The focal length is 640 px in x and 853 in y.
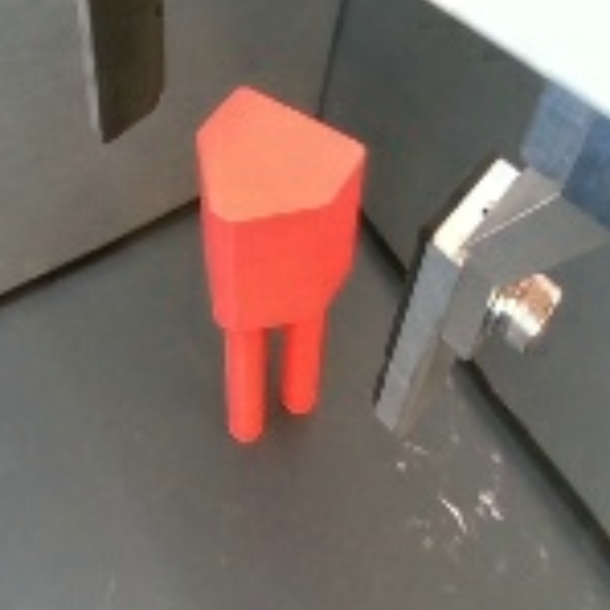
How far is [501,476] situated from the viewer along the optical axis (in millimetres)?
278

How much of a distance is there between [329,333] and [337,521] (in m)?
0.076

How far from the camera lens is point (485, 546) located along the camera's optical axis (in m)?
0.261

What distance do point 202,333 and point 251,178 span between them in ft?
0.357

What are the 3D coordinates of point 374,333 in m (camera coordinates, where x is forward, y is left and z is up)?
(0.315, -0.032, -0.011)

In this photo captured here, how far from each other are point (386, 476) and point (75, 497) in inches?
5.16

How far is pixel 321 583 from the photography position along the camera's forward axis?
9.72 inches

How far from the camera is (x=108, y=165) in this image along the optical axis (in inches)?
12.67

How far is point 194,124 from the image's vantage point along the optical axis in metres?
0.341

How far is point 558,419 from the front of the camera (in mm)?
273

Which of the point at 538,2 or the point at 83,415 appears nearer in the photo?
the point at 538,2

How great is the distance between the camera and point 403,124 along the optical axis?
0.338 metres

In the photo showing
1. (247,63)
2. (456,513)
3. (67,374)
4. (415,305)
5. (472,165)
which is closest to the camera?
(415,305)

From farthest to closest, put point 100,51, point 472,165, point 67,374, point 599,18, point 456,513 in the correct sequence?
point 472,165 > point 67,374 > point 456,513 > point 100,51 > point 599,18

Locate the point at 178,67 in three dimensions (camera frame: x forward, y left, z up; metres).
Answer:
(0.335, 0.067, 0.093)

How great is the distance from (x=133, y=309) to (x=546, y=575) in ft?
0.661

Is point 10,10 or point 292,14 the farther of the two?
point 292,14

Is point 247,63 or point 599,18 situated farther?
point 247,63

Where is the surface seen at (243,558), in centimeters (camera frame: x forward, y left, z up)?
(24.9, 2.4, -7.5)

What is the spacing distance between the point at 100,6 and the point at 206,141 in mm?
85

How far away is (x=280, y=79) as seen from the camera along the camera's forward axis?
1.187 feet

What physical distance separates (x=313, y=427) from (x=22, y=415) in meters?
0.131

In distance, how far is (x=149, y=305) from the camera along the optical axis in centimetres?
31.4
